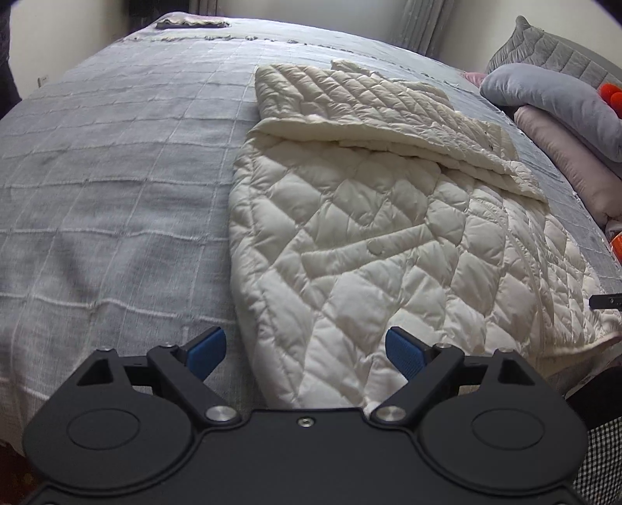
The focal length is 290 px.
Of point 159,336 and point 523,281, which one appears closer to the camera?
point 159,336

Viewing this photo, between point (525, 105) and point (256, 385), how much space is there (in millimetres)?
1292

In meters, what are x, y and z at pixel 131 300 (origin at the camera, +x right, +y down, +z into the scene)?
(-0.115, 0.024, 0.162)

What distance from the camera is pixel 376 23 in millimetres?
1852

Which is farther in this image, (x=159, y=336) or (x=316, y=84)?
(x=316, y=84)

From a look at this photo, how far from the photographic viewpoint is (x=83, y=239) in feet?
0.581

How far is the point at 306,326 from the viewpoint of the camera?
0.155 meters

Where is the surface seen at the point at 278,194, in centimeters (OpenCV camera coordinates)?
(-2.3, -5.3, 21.6)

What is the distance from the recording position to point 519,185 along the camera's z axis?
0.350 meters

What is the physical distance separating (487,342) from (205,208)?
24.1 centimetres

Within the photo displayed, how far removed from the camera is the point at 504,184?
341 millimetres

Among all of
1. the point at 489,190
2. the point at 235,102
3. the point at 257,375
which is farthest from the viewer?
the point at 235,102

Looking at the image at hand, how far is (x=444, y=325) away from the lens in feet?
0.582

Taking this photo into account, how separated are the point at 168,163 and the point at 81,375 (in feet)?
0.791

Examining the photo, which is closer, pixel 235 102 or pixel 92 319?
pixel 92 319

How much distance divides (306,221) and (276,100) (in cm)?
19.9

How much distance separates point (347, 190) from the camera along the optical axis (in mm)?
244

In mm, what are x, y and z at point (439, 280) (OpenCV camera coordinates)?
(100, 12, 205)

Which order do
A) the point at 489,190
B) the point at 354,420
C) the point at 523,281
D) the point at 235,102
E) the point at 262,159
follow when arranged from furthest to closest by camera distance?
1. the point at 235,102
2. the point at 489,190
3. the point at 262,159
4. the point at 523,281
5. the point at 354,420

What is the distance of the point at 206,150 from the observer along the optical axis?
0.278 m

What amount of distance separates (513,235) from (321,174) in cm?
19.2

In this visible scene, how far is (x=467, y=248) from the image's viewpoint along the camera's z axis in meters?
0.226

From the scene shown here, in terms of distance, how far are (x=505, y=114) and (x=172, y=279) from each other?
139.1cm
